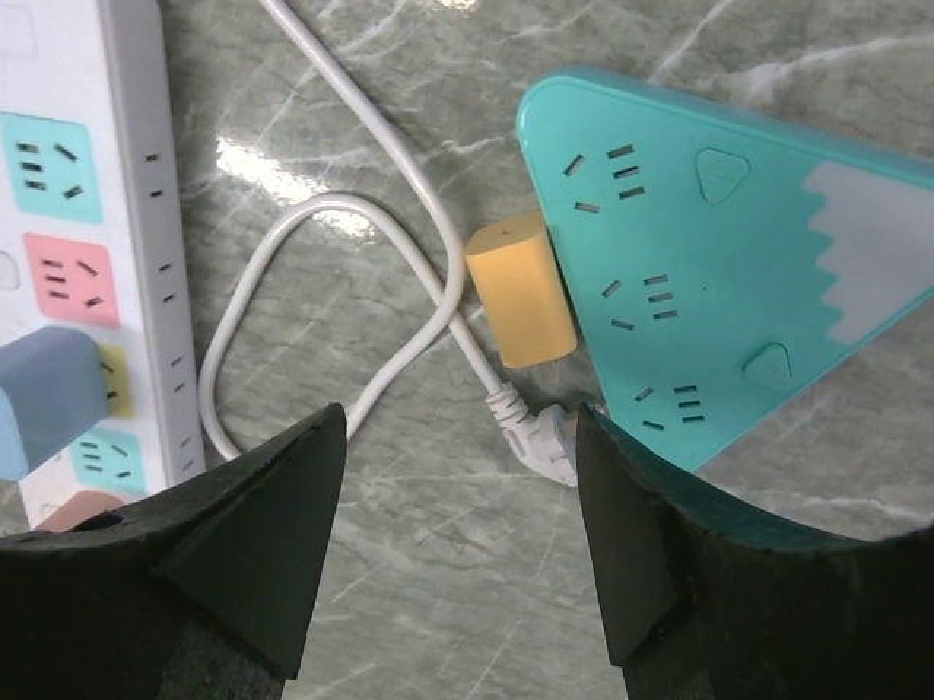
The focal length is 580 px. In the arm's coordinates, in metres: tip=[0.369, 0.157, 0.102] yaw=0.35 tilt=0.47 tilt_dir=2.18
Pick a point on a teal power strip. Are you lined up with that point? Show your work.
Teal power strip: at (737, 247)
Going straight down, the gripper lands at: (483, 340)
Gap right in the image ≈ 0.077 m
Gap up in the image ≈ 0.035 m
Image right, in the arm's axes = (cos(yaw), sin(yaw)) = (cos(0.35), sin(0.35)) = (0.939, 0.343)
Image up, in the arm's axes = (-sin(yaw), cos(yaw)) = (-0.343, 0.939)
Move = gap right * image right + gap up * image up = 0.077 * (0.939, 0.343) + 0.035 * (-0.343, 0.939) = (0.060, 0.059) m
Goal = tip + move = (0.369, 0.157) + (0.060, 0.059) = (0.429, 0.216) m
Distance to move = sqrt(0.060^2 + 0.059^2) = 0.084 m
Lined up (within 0.02 m)? 0.084 >= 0.02, so no
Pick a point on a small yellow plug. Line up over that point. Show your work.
Small yellow plug: at (511, 261)
Going straight down, the gripper lands at: (483, 340)
Gap right in the image ≈ 0.009 m
Gap up in the image ≈ 0.029 m
Image right, in the arm's axes = (cos(yaw), sin(yaw)) = (cos(0.35), sin(0.35)) = (0.939, 0.343)
Image up, in the arm's axes = (-sin(yaw), cos(yaw)) = (-0.343, 0.939)
Move = gap right * image right + gap up * image up = 0.009 * (0.939, 0.343) + 0.029 * (-0.343, 0.939) = (-0.001, 0.030) m
Goal = tip + move = (0.369, 0.157) + (-0.001, 0.030) = (0.368, 0.187) m
Distance to move = sqrt((-0.001)^2 + 0.030^2) = 0.030 m
Lined up before moving (within 0.02 m)? 0.030 >= 0.02, so no
